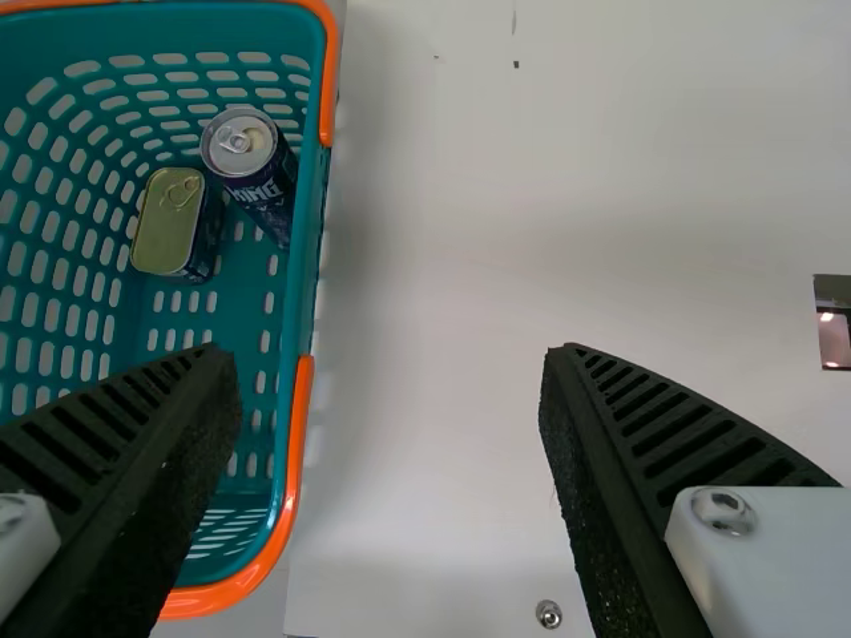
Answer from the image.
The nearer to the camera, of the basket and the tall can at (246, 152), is the tall can.
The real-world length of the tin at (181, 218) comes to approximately 101 mm.
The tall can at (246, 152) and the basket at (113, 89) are 165 mm apart.
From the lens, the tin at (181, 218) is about 457 mm away.
